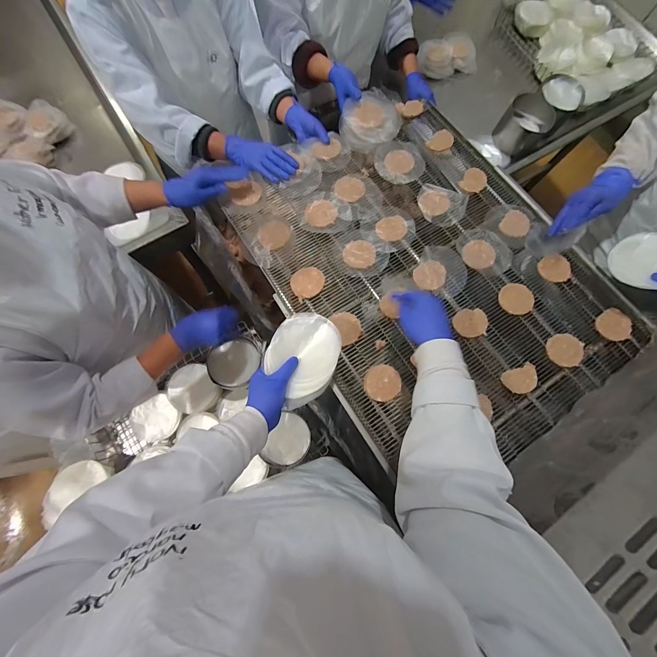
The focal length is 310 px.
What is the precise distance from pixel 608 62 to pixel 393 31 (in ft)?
2.820

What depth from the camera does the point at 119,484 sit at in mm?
349

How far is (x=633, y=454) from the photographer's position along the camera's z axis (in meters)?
0.379

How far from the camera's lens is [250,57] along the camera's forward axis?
32.41 inches

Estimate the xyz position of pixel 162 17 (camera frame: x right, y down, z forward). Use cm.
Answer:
(-37.7, -70.6, 69.8)

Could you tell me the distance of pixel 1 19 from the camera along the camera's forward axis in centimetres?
102.8

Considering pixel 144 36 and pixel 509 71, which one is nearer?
pixel 144 36

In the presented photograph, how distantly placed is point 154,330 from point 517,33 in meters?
1.684

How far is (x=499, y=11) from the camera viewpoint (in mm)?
1203

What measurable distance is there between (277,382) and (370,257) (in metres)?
0.342

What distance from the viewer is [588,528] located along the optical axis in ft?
1.125

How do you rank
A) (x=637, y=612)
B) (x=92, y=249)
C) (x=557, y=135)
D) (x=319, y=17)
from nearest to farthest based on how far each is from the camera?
(x=637, y=612)
(x=92, y=249)
(x=319, y=17)
(x=557, y=135)

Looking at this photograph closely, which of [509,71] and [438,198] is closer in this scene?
[438,198]

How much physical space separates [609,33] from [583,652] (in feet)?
6.227

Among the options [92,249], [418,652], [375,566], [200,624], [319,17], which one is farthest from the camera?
[319,17]

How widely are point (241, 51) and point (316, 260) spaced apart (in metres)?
0.627

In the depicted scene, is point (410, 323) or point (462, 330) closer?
point (410, 323)

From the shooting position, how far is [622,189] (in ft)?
1.965

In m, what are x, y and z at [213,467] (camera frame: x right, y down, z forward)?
(-0.149, 0.181, 0.401)

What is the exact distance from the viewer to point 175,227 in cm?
94.4

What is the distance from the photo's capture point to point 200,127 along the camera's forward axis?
720mm

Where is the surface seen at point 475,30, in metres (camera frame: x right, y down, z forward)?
(0.586, -1.185, 1.223)

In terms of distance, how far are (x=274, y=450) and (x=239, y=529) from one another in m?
0.593
